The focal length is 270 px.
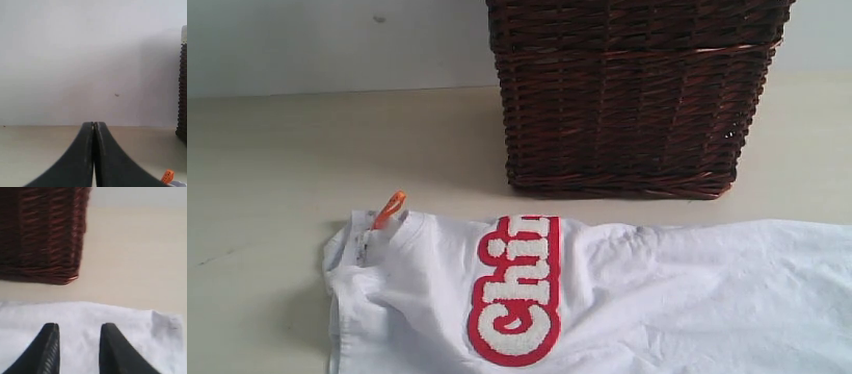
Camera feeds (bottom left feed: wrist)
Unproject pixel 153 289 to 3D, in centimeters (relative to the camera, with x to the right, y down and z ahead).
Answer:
(10.9, 1.7, 50.2)

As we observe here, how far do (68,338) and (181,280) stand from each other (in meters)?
0.245

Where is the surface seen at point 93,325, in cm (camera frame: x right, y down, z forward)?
(0.0, 7.2, 43.9)

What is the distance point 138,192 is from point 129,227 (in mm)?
110

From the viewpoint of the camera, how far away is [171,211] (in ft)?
2.315

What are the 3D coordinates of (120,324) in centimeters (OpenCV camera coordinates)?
(4.2, 7.0, 44.4)

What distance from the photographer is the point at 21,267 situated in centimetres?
48.3

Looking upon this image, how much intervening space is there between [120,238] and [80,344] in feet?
0.951

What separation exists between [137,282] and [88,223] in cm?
21.8

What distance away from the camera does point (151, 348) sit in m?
0.416

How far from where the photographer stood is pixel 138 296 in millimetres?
489

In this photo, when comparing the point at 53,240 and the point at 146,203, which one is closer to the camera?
the point at 53,240

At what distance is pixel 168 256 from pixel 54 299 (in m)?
0.258

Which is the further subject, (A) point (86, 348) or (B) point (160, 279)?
(B) point (160, 279)

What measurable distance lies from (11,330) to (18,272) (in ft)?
0.374

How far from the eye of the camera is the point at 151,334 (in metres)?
0.433

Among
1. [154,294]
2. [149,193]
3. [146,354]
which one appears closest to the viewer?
[146,354]

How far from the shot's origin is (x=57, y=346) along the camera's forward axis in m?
0.103

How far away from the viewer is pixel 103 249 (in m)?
0.584

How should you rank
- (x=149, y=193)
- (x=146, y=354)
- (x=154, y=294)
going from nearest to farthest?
1. (x=146, y=354)
2. (x=154, y=294)
3. (x=149, y=193)

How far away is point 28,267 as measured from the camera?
19.04 inches

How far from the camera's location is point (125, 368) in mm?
82

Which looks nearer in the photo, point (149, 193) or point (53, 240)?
point (53, 240)
